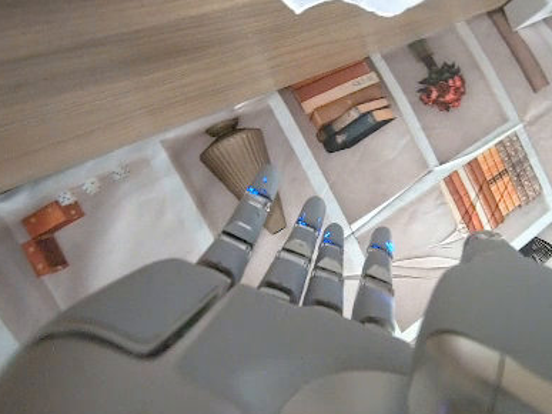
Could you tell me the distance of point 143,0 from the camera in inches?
6.92

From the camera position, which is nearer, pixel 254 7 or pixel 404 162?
pixel 254 7

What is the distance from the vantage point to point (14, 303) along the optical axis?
0.335 metres

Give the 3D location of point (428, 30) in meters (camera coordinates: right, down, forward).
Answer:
(0.186, -0.196, 0.369)

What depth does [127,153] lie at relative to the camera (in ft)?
1.151

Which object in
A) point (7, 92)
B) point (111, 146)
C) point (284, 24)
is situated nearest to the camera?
point (7, 92)

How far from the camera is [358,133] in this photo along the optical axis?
1.264ft

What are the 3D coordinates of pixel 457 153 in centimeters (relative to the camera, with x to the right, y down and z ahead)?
(24.7, -6.8, 39.9)

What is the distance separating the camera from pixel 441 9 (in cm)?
33.2

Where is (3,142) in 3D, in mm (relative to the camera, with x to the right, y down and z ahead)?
(-181, -39, 255)

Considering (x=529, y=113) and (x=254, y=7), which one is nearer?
(x=254, y=7)

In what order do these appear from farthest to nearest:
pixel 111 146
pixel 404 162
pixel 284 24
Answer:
1. pixel 404 162
2. pixel 111 146
3. pixel 284 24

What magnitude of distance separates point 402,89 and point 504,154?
0.175 metres

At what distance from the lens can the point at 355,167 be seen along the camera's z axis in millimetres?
382

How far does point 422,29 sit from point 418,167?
5.84 inches

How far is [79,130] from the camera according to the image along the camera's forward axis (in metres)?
0.276

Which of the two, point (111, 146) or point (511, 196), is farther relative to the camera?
point (511, 196)

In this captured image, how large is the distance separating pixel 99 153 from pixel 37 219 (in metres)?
0.083

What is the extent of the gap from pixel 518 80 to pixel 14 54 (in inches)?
21.69

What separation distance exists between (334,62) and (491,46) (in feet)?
0.873

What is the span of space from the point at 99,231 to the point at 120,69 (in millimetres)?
178

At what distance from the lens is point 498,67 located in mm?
422

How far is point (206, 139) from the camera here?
1.199 ft
